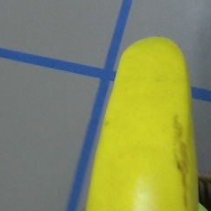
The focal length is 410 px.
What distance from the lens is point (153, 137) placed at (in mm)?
152

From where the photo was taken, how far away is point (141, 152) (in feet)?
0.487

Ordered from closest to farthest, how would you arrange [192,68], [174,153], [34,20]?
[174,153], [192,68], [34,20]

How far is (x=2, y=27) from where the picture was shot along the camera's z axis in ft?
1.396

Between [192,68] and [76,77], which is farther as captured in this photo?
[76,77]

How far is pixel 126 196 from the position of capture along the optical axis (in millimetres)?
140

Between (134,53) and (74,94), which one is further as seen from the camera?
(74,94)

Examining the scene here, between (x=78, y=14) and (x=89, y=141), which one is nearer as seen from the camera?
(x=89, y=141)

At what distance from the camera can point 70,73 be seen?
0.394 meters

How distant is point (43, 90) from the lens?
1.306 ft

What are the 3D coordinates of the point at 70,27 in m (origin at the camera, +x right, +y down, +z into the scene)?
(-0.035, -0.078, 0.405)

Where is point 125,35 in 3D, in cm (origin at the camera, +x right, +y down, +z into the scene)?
(1.9, -6.7, 38.8)

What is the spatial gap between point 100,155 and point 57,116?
22.9 centimetres

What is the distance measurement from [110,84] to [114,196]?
243 mm

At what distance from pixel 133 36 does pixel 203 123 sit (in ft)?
0.339

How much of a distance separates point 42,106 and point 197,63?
0.494 feet

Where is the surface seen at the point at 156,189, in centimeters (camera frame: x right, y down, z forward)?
(1.7, 2.7, 13.9)

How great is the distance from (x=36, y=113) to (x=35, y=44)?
71 mm

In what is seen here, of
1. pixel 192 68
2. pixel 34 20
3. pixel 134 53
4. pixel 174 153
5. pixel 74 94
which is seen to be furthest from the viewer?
pixel 34 20

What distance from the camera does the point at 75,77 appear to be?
39.2cm

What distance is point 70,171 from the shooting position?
374 mm

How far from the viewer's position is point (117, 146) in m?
0.157

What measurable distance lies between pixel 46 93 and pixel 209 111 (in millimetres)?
152
